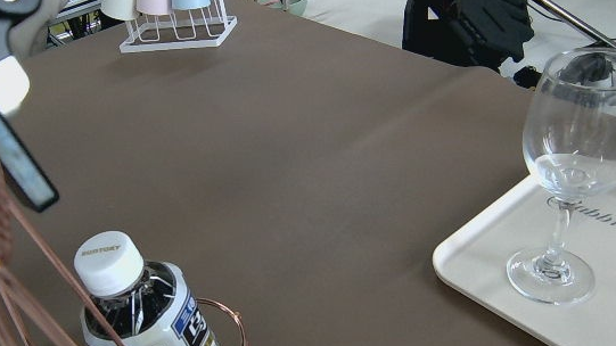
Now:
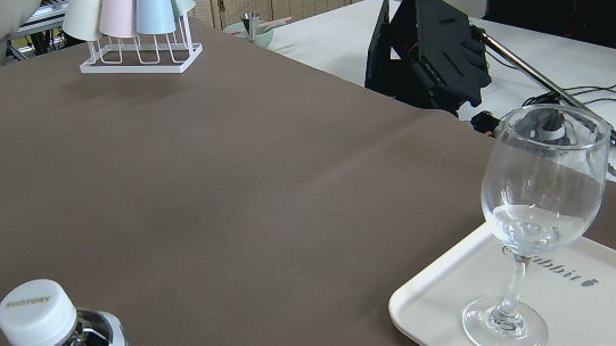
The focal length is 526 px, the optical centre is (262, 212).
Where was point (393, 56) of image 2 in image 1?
[430, 16]
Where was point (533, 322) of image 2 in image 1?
[579, 269]
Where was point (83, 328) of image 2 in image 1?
[150, 276]
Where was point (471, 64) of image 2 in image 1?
[513, 18]
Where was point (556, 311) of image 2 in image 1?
[603, 258]
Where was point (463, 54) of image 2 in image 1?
[504, 8]
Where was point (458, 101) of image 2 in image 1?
[499, 58]
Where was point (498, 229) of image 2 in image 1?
[541, 176]
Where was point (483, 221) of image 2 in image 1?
[527, 173]
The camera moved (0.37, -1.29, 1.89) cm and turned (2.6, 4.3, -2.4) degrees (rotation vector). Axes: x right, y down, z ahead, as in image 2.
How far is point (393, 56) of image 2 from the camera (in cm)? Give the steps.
In image 1: (430, 16)
Lens distortion: small
Without the rotation = (430, 16) rotated by (-2.6, -4.3, 2.4) degrees = (392, 53)
Disparity in y = 53 - 56 = -3 px, too small to triangulate
Depth by eye ≈ 109.0 cm
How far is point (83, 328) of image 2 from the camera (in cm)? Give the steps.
In image 1: (150, 276)
Lens distortion: small
Without the rotation = (150, 276) rotated by (-2.6, -4.3, 2.4) degrees = (104, 296)
Disparity in y = 296 - 328 = -32 px
Pixels from centre = 296 - 212 = 84 px
Depth = (focal length * move down - pixels from centre * move ahead) / disparity = (526 * (-1.29) - 84 * 1.89) / (-32) = (-678.54 - 158.76) / (-32) = -837.3 / (-32) = 26.2 cm
